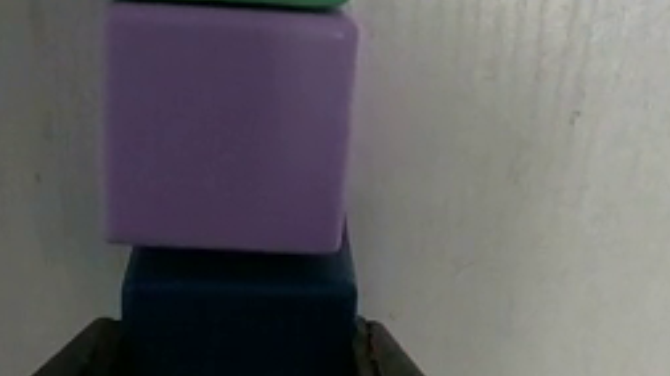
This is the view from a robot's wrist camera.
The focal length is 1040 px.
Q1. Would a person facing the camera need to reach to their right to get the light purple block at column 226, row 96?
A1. yes

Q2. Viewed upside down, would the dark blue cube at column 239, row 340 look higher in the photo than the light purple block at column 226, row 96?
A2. yes

